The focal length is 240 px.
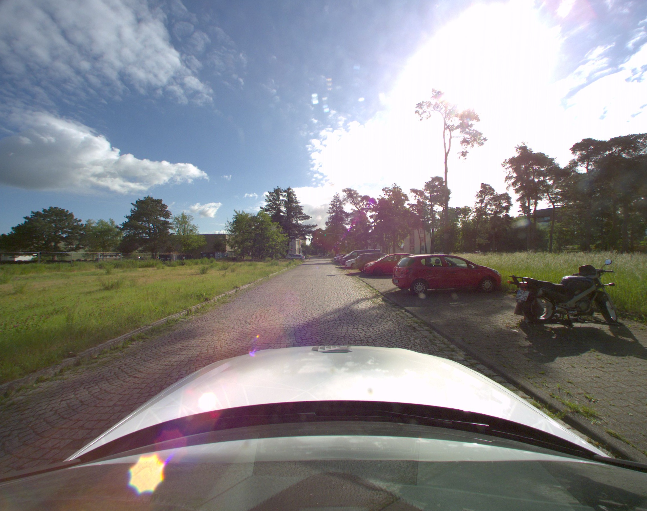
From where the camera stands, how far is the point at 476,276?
8.73m

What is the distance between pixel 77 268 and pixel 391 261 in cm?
2844

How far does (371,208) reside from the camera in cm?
5068

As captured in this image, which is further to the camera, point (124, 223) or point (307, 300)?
point (124, 223)

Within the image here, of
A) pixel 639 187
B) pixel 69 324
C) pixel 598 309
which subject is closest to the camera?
pixel 69 324

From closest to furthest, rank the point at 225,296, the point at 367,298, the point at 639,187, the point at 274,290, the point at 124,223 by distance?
the point at 367,298, the point at 225,296, the point at 274,290, the point at 639,187, the point at 124,223

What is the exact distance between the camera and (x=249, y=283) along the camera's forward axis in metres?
12.6

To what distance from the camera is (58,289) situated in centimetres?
1097

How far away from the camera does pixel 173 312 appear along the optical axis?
251 inches

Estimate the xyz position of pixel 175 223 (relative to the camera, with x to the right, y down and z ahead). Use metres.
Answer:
(-44.51, -8.82, 70.58)

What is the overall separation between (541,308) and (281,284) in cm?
974

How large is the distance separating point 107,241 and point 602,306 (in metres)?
95.9

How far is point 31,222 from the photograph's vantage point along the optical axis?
6703 cm

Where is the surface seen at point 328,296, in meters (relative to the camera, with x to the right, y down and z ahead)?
(0.01, 1.43, 8.18)

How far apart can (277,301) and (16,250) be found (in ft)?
348

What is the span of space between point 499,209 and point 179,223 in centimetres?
9001

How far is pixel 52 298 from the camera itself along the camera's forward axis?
28.2 feet

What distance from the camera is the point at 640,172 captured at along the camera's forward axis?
33021 mm

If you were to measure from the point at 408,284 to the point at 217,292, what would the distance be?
711cm

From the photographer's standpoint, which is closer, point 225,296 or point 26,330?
point 26,330

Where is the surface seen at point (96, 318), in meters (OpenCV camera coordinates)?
(-4.87, 1.33, 5.09)

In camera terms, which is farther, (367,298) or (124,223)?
(124,223)

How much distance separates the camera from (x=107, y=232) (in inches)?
2742
